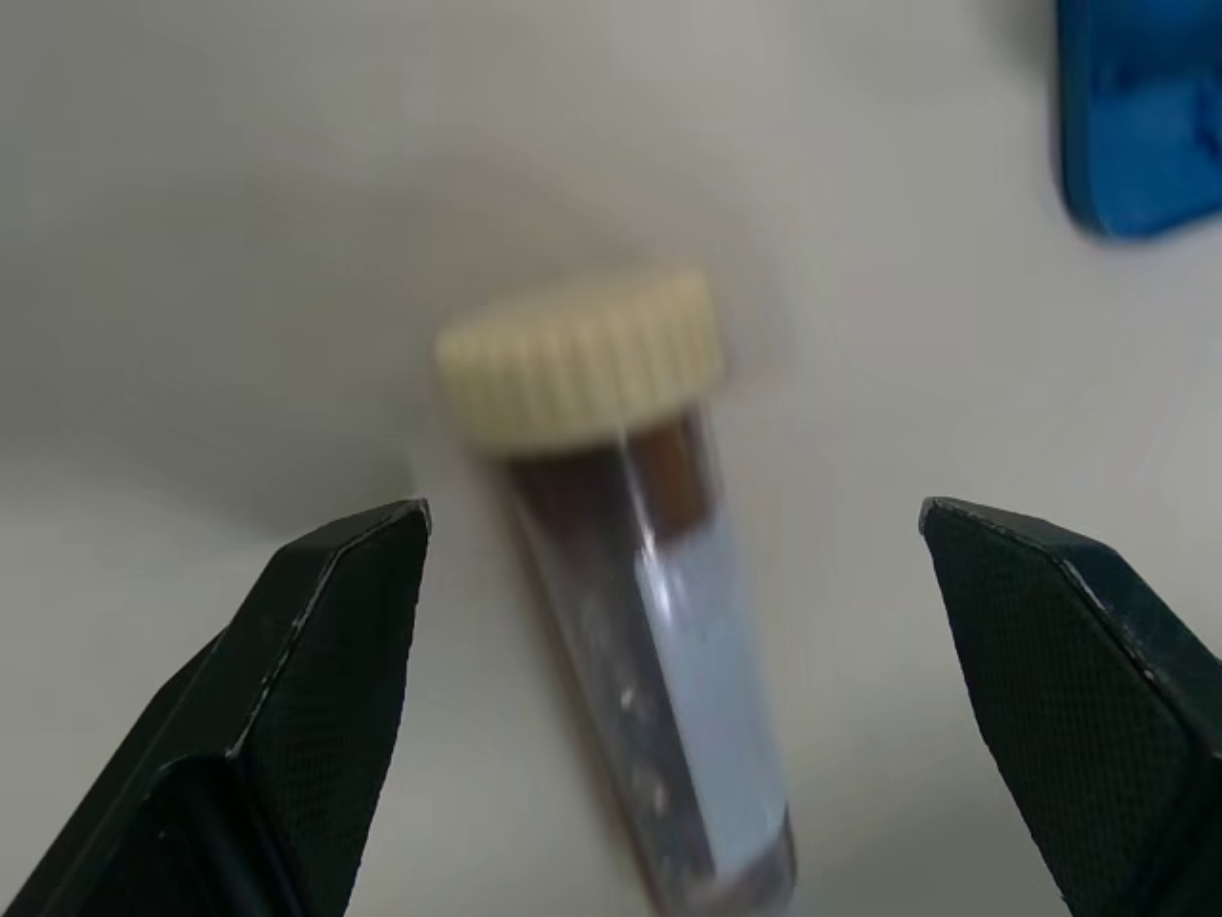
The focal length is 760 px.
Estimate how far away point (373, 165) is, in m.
0.097
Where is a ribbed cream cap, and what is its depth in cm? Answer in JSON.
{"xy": [575, 363], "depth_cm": 9.0}
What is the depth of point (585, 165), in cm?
10.6
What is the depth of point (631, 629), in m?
0.102
